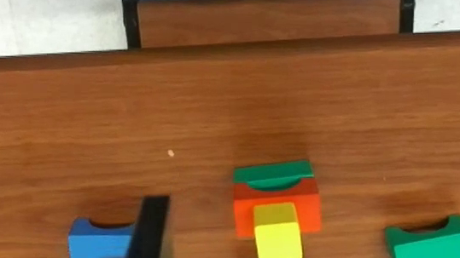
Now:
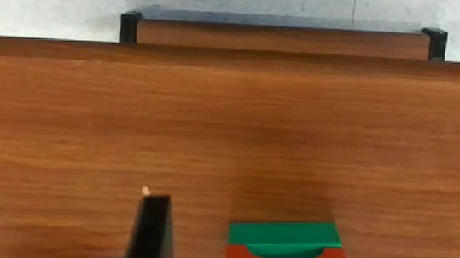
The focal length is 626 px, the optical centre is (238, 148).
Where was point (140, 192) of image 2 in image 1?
[166, 154]
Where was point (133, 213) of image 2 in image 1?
[163, 170]
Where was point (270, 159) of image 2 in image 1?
[257, 120]
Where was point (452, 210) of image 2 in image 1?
[393, 141]
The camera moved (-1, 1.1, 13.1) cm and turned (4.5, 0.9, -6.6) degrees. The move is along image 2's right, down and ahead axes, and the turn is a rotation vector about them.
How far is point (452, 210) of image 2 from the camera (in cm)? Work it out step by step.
Same point in image 1: (393, 141)
Lens distortion: small
With the camera's turn undone = (393, 141) rotated by (-4.5, -0.9, 6.6) degrees = (380, 207)
Parallax in x = 380 - 452 = -72 px
Pixels from centre = 380 - 238 = 142 px
Depth = (focal length · move right - pixels from centre · move ahead) / parallax = (626 · (-1) - 142 · 13.1) / (-72) = (-626 - 1860.2) / (-72) = -2486.2 / (-72) = 34.5 cm
